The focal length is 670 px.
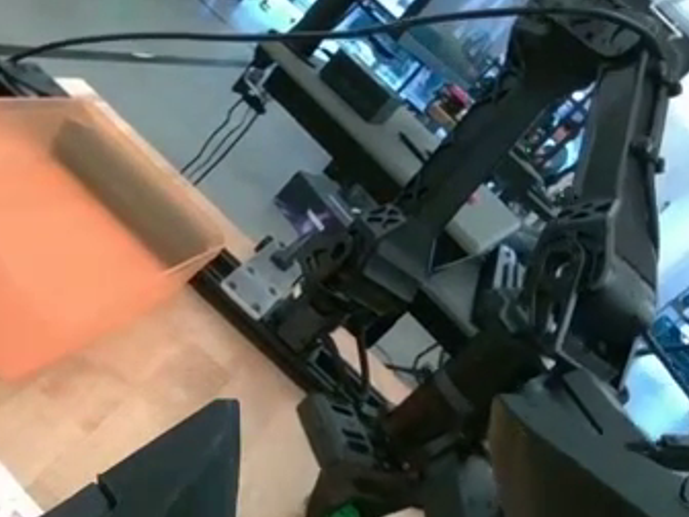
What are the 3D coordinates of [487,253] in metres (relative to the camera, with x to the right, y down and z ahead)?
(0.228, -0.007, 1.099)

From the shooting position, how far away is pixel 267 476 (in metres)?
0.495

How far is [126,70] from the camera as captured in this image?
3329 mm

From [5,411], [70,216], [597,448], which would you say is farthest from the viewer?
[70,216]

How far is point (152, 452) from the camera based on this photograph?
0.266ft

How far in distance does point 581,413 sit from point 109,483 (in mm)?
337

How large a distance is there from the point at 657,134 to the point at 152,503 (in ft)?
1.509

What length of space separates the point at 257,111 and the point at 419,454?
788 mm

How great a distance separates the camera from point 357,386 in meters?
0.660

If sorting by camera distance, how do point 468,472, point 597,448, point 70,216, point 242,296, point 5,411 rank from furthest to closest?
point 242,296
point 70,216
point 468,472
point 5,411
point 597,448

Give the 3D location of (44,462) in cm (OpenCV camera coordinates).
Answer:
(-17.2, 11.6, 36.0)

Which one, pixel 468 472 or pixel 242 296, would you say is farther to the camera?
pixel 242 296

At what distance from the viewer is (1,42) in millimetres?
2629

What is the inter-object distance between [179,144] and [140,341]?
277.1 centimetres

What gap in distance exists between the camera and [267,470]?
0.499 m

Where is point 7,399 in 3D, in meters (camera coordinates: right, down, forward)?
(-0.200, 0.083, 0.375)

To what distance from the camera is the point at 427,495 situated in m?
0.416

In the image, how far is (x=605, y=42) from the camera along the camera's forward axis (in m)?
0.489

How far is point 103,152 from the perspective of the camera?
1.984ft

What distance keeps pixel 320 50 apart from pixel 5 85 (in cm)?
55.7

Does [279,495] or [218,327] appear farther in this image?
[218,327]

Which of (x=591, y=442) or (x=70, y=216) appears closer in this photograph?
(x=591, y=442)

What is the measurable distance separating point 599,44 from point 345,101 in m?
0.568
